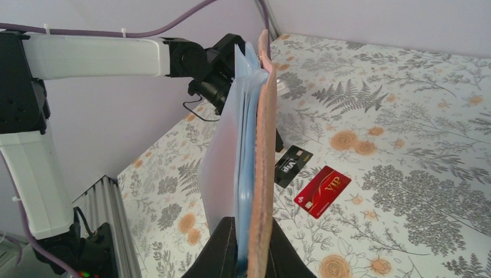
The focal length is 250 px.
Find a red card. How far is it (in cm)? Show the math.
Pixel: (328, 185)
Edges: (305, 209), (338, 172)
Apparent span = sqrt((338 - 305)^2 + (209 - 172)^2) = 50 px
True span: about 8.3 cm
Distance from the camera = focal length * true span / apparent span = 250 * 8.3 / 50 = 41.5 cm
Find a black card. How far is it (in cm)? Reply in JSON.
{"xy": [289, 166], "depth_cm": 47.0}
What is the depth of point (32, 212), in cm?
38.3
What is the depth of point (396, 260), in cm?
30.1
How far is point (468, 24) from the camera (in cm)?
41.5
